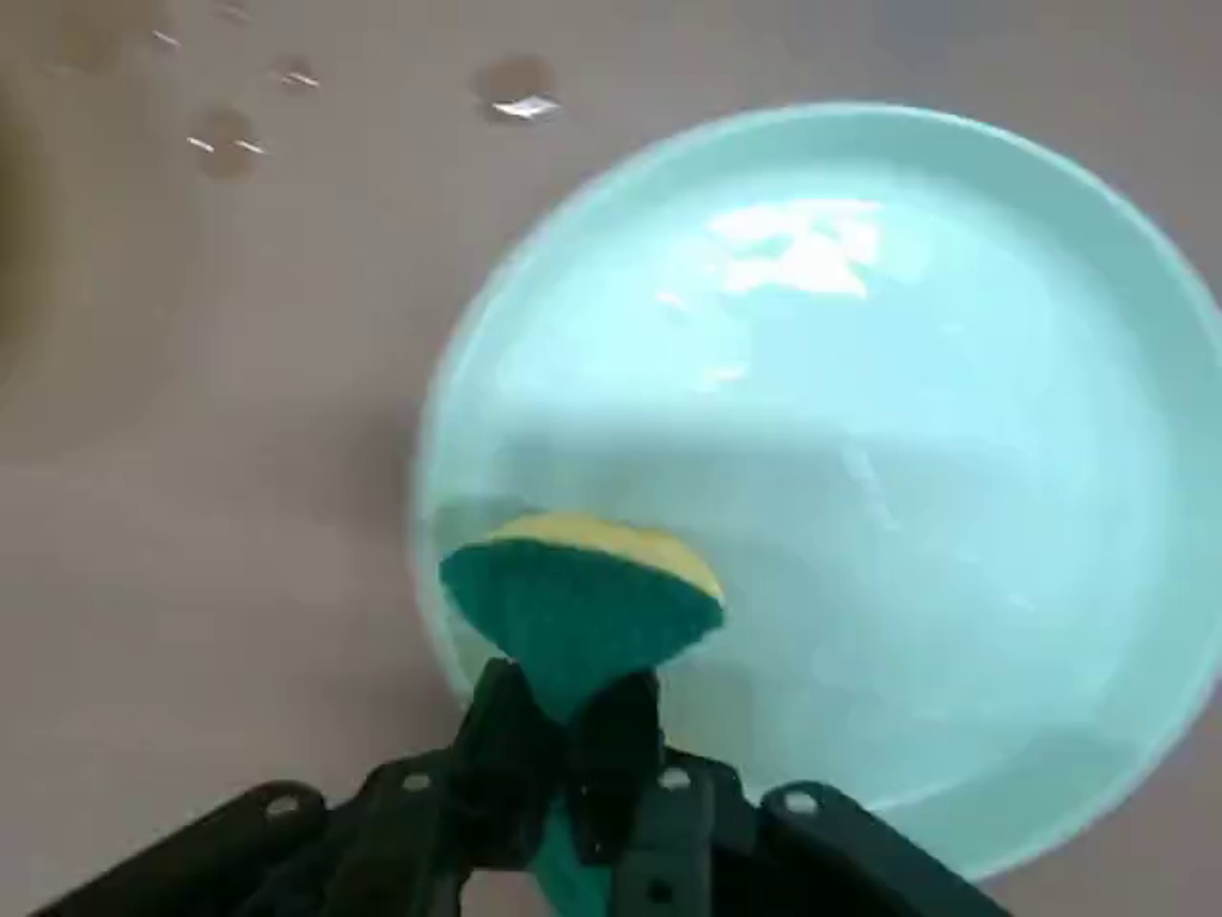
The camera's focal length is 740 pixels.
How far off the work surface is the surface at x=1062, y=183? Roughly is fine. It's 2 cm up.
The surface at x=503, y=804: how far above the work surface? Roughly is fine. Its height is 9 cm.
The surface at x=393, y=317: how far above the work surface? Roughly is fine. It's 0 cm up.
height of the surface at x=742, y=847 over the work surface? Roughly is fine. It's 10 cm up.
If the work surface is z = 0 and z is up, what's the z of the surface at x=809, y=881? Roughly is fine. Its height is 10 cm.
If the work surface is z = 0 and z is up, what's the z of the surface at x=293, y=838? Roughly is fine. It's 10 cm up.
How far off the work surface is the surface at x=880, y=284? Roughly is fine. It's 0 cm up.
